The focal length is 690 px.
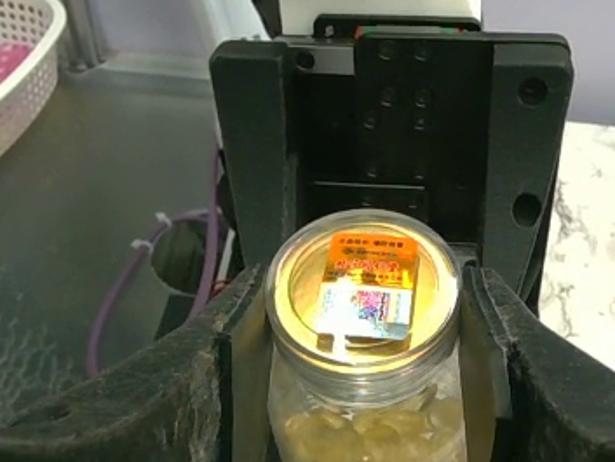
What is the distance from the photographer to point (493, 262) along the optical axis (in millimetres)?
188

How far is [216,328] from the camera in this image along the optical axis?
4.28 inches

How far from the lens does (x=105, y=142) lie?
716 mm

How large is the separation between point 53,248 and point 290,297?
0.527 meters

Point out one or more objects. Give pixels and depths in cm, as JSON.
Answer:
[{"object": "gold lid", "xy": [359, 290], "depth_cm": 13.6}]

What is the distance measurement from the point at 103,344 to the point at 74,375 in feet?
0.101

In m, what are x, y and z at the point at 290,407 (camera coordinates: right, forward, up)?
(-0.003, 0.145, -0.036)

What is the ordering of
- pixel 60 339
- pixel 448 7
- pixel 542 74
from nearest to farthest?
1. pixel 542 74
2. pixel 448 7
3. pixel 60 339

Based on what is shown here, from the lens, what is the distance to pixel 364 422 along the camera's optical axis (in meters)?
0.138

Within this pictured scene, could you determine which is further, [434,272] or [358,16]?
[358,16]

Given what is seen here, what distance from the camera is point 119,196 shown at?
0.663m

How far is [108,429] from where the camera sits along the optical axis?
7.0 cm

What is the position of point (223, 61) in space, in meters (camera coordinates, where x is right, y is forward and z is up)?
(-0.023, 0.190, 0.046)

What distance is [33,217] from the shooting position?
25.39 inches

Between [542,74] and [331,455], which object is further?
[542,74]

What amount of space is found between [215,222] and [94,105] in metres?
0.319

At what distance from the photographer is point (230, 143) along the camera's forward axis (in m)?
0.198
